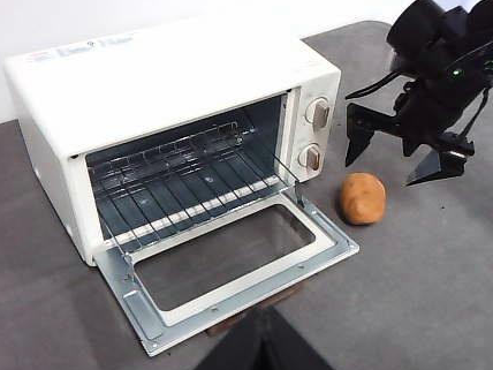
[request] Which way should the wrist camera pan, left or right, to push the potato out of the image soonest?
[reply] left
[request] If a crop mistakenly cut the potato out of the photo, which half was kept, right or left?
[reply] left
